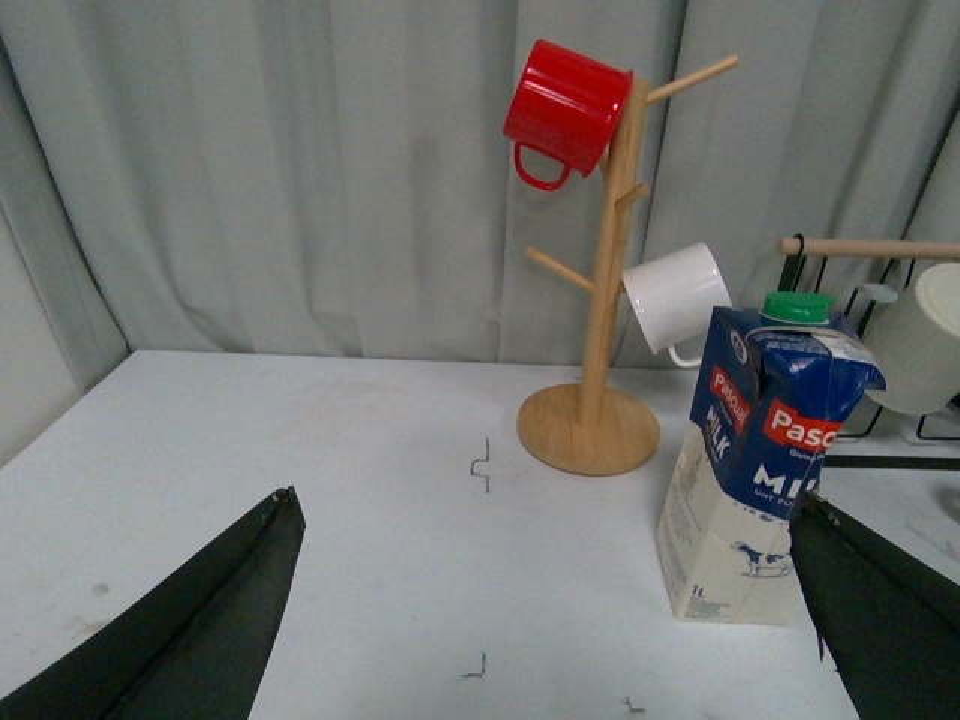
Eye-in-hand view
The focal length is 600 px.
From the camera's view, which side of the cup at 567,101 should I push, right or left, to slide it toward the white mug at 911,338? Left.
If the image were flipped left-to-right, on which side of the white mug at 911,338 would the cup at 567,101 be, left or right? Right.
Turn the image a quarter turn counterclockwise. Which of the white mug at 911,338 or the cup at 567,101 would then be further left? The cup.
